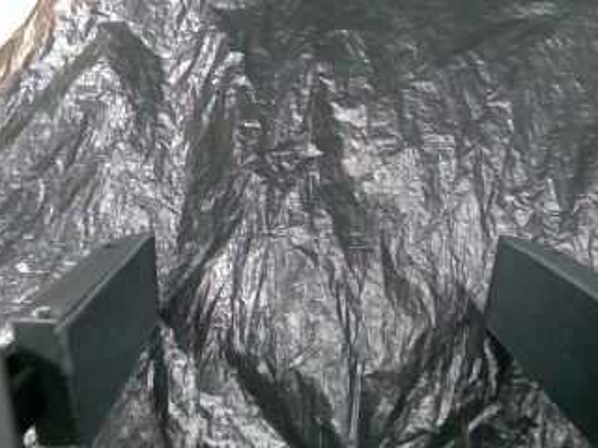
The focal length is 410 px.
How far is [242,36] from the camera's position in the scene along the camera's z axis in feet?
0.548

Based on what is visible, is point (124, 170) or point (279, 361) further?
point (124, 170)

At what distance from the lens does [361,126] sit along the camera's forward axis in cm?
14.0

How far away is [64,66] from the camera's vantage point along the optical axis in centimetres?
16.2

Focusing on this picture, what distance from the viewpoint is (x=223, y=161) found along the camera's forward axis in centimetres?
13.3

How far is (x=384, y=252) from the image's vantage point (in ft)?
0.362

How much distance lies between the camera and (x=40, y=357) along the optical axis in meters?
0.060

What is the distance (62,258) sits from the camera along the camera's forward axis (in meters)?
0.113

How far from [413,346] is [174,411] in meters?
0.057

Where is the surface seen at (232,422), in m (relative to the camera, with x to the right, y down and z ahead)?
(-0.015, 0.045, 0.091)

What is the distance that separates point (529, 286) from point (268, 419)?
0.205ft

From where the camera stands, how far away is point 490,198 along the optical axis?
0.118m

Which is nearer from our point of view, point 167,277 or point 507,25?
point 167,277

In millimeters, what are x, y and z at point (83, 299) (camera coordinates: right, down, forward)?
(-36, 13, 66)

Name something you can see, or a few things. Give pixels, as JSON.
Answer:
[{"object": "wrinkled film", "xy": [335, 187]}]

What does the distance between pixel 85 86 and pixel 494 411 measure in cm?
17.3

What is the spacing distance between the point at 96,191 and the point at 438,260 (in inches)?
4.15

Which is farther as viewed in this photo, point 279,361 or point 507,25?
point 507,25
